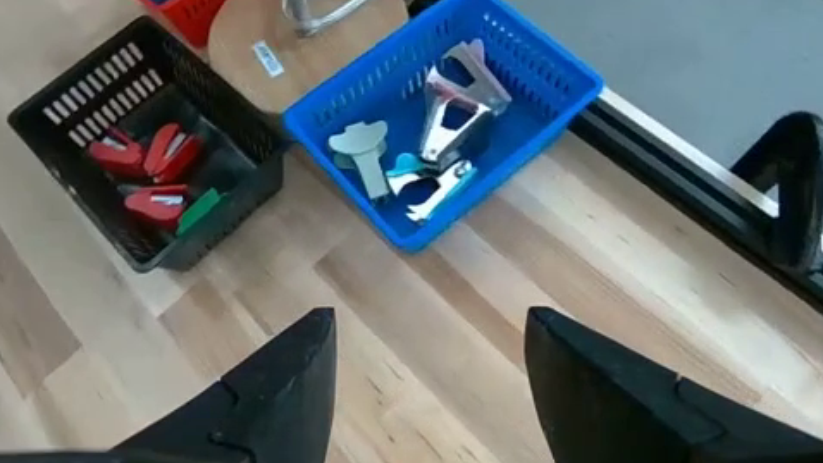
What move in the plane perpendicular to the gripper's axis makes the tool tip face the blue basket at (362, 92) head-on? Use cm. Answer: 2.6 centimetres left, 1.5 centimetres up
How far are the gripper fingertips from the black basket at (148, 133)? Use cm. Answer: 34.8 centimetres
